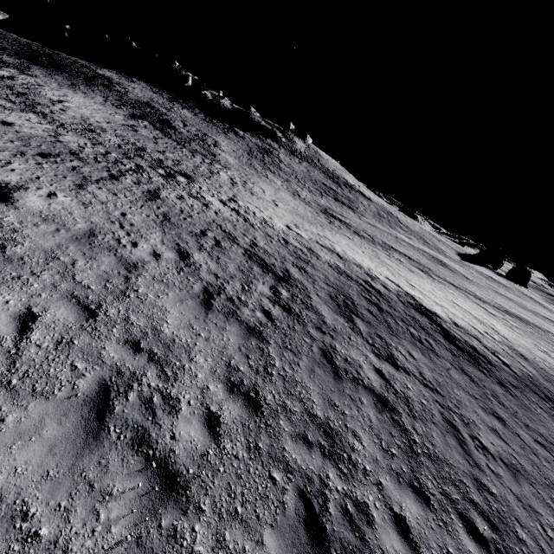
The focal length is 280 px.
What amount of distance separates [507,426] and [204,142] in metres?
44.2

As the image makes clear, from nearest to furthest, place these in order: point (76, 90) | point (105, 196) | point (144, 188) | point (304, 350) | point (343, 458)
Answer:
point (343, 458) < point (304, 350) < point (105, 196) < point (144, 188) < point (76, 90)

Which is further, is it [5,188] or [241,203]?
[241,203]

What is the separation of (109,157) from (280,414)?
1801 centimetres

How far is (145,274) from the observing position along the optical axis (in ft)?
26.3

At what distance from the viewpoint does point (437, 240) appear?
72.8 m

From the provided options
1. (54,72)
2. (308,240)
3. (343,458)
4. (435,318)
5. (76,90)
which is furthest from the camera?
(54,72)

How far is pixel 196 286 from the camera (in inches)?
337

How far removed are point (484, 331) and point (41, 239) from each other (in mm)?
22019

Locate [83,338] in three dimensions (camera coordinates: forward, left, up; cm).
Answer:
(555, 387, -124)

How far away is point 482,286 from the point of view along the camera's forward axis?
41.1 meters

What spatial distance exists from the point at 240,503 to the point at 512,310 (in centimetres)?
3818

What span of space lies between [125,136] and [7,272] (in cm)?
2411

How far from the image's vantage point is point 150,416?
193 inches

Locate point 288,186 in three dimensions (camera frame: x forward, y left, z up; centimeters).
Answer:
(4147, -175, 1354)

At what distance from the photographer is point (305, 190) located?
148 feet

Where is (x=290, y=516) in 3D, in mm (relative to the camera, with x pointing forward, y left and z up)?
(4609, -223, -3983)

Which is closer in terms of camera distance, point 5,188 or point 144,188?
point 5,188

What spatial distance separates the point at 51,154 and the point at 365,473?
17.4 m

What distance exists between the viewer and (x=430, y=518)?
18.5 ft

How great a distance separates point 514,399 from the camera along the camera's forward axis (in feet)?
36.7

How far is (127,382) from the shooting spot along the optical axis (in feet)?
17.1

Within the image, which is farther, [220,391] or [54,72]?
[54,72]
